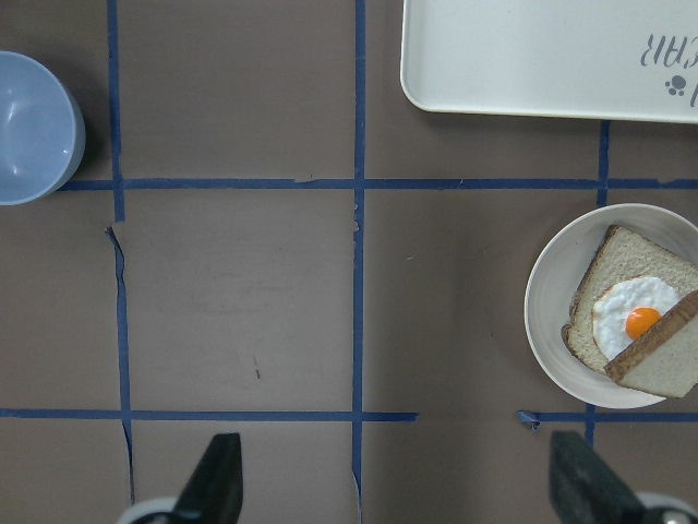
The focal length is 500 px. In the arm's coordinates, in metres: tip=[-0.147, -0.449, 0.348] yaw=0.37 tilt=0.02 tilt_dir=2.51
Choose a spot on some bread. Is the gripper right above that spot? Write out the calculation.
Bread: pixel (658, 365)
Where the gripper would land: (369, 290)
Error right in the picture ≈ 0.251 m
Error up in the picture ≈ -0.057 m
Picture right, in the arm's axes = (cos(yaw), sin(yaw)) = (cos(0.37), sin(0.37)) = (0.932, 0.362)
Picture up, in the arm's axes = (-sin(yaw), cos(yaw)) = (-0.362, 0.932)
Move = error right × picture right + error up × picture up = 0.251 × (0.932, 0.362) + (-0.057) × (-0.362, 0.932) = (0.255, 0.038) m
Target = tip + move = (-0.147, -0.449) + (0.255, 0.038) = (0.108, -0.411) m
Distance to move = √(0.255² + 0.038²) = 0.258 m
Lined up (within 0.02 m)? 0.258 ≥ 0.02, so no
